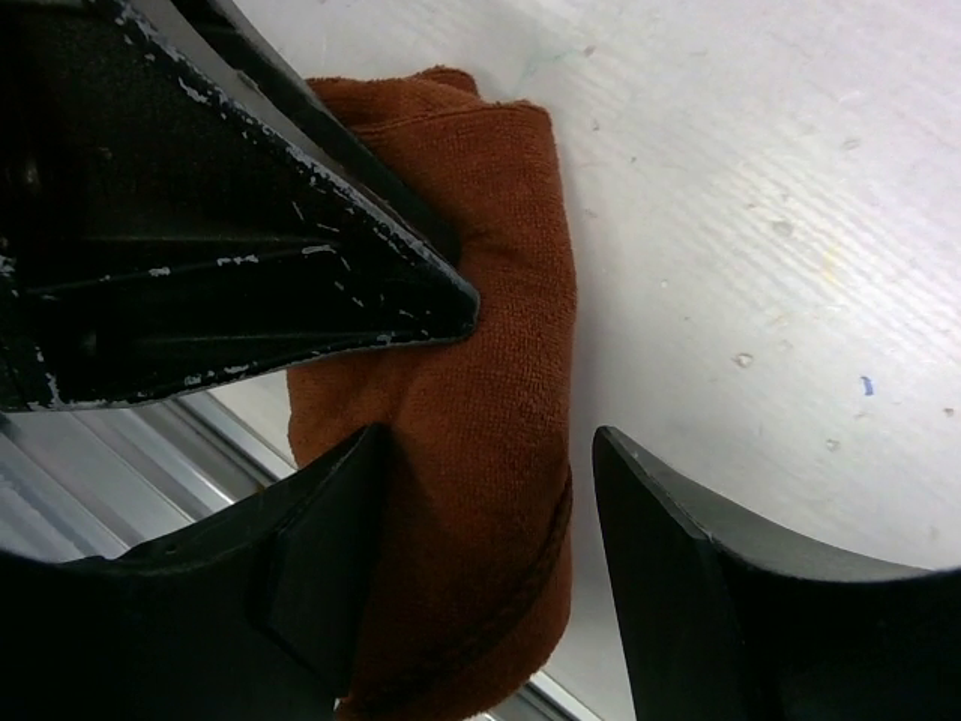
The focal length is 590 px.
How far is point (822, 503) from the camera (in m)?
0.158
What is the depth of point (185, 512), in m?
0.220
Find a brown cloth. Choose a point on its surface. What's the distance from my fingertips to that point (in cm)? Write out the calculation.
Where the fingertips would meet: pixel (487, 441), depth ≈ 14.9 cm
Brown cloth: pixel (466, 616), depth ≈ 13.0 cm
Ahead = object depth − fingertip depth = 13.0 − 14.9 = -1.9 cm
Right of the fingertips ≈ -0.4 cm
Down from the fingertips ≈ 3.7 cm
Straight-line distance = √(ahead² + right² + down²) = √((-1.9)² + (-0.4)² + 3.7²) = 4.2 cm
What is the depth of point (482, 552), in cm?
13.1
